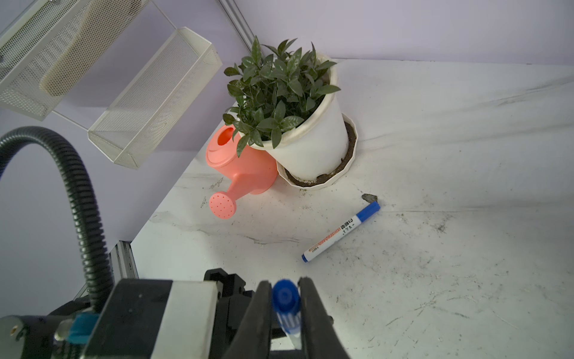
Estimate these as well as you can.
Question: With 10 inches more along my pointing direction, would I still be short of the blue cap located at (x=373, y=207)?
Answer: no

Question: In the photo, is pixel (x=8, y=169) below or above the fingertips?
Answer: Pixel (x=8, y=169) appears above the fingertips in the photo.

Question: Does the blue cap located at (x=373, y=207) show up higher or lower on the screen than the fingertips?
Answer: In the shot, the blue cap located at (x=373, y=207) appears higher than the fingertips.

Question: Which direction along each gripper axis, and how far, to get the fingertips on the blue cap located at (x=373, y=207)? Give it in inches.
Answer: It's 5.1 inches to the right, 3.2 inches down and 7.2 inches forward.

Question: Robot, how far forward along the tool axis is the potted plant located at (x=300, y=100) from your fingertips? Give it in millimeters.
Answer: 205 millimeters.

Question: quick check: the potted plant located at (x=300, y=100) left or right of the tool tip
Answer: Right for the potted plant located at (x=300, y=100).

